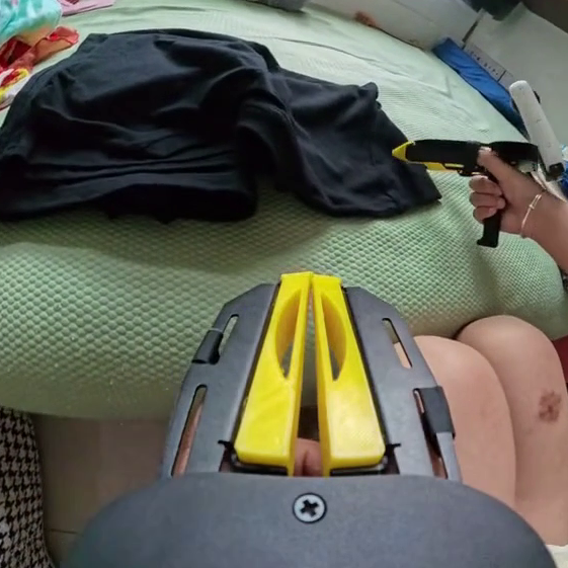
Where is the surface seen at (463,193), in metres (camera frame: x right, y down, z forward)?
(0.304, -0.159, 0.413)

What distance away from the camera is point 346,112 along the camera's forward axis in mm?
369

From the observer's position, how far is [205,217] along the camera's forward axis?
0.256 meters

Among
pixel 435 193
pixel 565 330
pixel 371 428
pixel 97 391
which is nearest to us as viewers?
pixel 371 428

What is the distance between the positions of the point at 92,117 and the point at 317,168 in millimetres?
257

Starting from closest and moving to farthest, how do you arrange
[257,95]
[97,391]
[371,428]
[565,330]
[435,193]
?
[371,428] → [97,391] → [257,95] → [435,193] → [565,330]

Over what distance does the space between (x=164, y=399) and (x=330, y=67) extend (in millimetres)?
686

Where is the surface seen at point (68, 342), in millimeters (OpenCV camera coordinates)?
(-177, 45, 192)

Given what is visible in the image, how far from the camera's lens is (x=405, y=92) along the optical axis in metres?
0.577

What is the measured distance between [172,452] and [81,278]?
206 mm

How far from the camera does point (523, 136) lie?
968 millimetres

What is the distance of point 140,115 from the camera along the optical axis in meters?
0.253

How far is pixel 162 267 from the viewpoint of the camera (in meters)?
0.234

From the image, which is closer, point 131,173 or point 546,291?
point 131,173

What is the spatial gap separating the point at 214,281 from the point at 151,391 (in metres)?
0.110

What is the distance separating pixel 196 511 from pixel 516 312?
0.478 m

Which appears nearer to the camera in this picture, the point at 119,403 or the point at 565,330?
the point at 119,403

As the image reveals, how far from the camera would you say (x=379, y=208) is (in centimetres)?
32.2

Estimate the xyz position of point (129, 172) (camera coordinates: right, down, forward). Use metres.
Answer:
(-0.140, -0.099, 0.224)

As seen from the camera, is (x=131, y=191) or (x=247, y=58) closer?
(x=131, y=191)

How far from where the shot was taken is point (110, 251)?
222 mm

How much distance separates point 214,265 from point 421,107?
0.647 m

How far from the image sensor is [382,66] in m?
0.698
